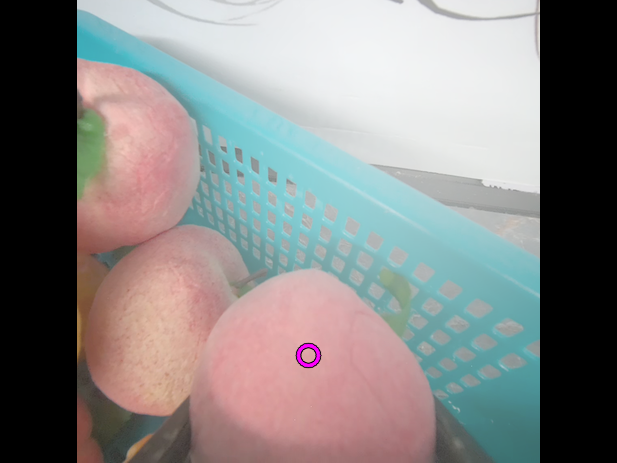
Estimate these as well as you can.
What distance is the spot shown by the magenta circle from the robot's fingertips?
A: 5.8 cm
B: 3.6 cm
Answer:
B
